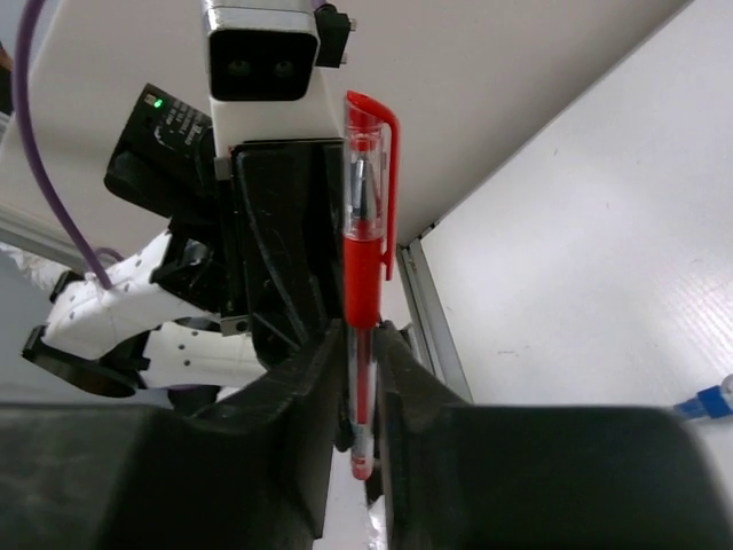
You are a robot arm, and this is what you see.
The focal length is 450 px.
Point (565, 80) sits 24.9 in from the camera.
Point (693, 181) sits 17.5 in from the camera.
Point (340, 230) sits 7.5 in from the camera.
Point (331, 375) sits 4.8 in from the camera.
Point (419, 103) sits 24.9 in from the camera.
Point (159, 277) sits 12.8 in from the camera.
